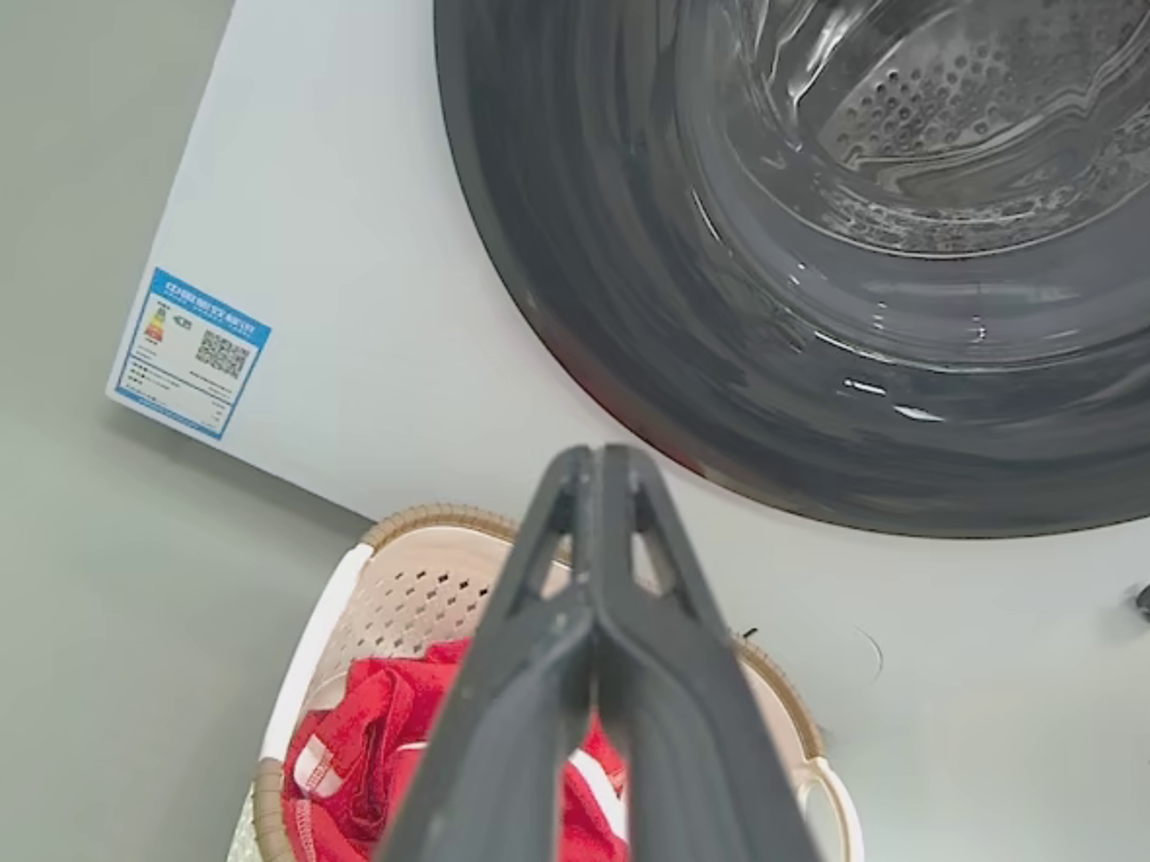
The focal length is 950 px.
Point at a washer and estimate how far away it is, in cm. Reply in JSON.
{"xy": [929, 107], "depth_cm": 46.4}
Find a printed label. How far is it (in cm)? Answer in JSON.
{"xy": [185, 366], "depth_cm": 58.6}
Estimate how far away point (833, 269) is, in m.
0.495
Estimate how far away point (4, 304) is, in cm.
65.2
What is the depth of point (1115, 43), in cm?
43.1
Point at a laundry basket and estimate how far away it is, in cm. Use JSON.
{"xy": [409, 584], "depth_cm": 54.2}
